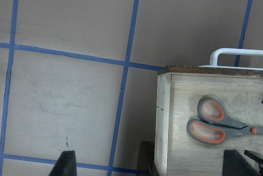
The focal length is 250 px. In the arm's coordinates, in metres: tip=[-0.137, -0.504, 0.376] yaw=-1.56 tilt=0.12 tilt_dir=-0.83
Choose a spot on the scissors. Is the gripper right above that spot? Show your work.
Scissors: at (221, 125)
Where the gripper would land: (125, 88)
Offset right in the image ≈ 0.160 m
Offset up in the image ≈ -0.054 m
Image right, in the arm's axes = (cos(yaw), sin(yaw)) = (cos(-1.56), sin(-1.56)) = (0.011, -1.000)
Image up, in the arm's axes = (-sin(yaw), cos(yaw)) = (1.000, 0.011)
Move = offset right × image right + offset up × image up = 0.160 × (0.011, -1.000) + (-0.054) × (1.000, 0.011) = (-0.052, -0.161) m
Target = tip + move = (-0.137, -0.504) + (-0.052, -0.161) = (-0.189, -0.665) m
Length of the move = √((-0.052)² + (-0.161)²) = 0.169 m
Lined up (within 0.02 m)? 0.169 ≥ 0.02, so no
